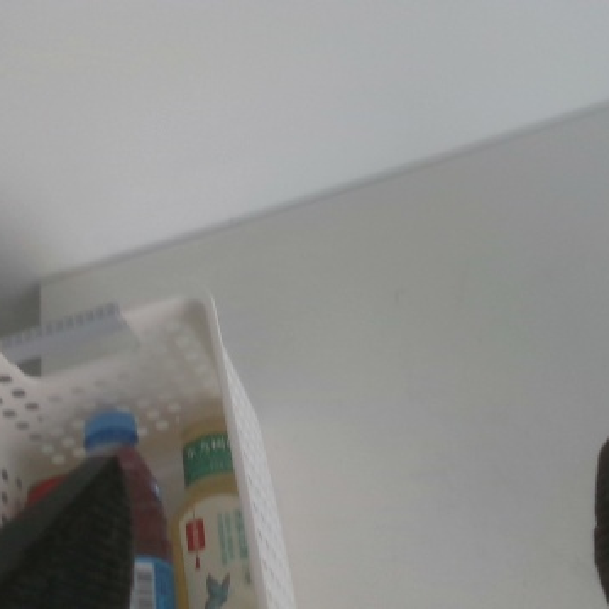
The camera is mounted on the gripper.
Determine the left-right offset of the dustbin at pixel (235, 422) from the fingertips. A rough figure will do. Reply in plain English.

61 mm left to line up with the dustbin at pixel (235, 422).

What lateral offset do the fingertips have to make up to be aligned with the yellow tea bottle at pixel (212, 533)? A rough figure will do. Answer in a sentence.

My estimate is 81 mm left.

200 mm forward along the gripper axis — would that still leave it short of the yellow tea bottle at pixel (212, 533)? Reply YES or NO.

YES

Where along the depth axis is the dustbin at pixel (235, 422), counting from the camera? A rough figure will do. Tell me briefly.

Maybe 397 mm.

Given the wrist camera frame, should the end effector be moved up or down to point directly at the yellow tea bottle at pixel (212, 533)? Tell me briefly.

Looks like down.

